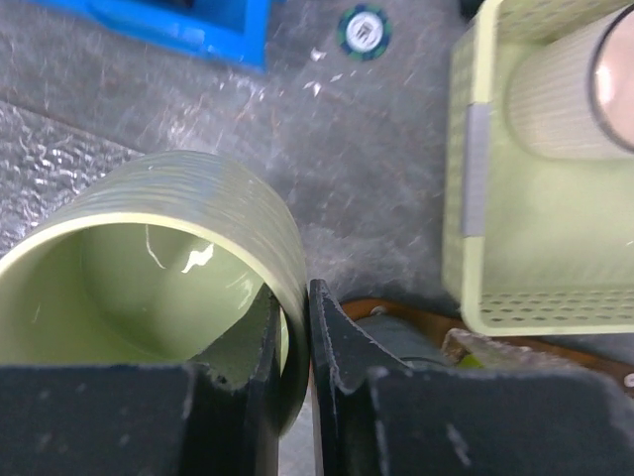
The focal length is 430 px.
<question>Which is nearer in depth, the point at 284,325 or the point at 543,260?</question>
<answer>the point at 284,325</answer>
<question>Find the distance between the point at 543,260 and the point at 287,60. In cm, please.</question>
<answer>25.9cm</answer>
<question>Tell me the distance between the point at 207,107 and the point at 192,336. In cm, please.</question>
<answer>20.6cm</answer>
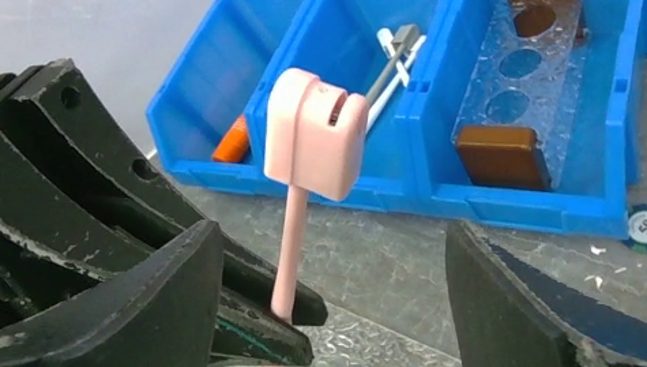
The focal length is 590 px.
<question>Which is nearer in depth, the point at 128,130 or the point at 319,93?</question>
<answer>the point at 319,93</answer>
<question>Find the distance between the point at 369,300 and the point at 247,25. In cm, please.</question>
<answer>38.0cm</answer>
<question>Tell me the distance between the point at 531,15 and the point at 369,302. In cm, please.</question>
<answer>28.3cm</answer>
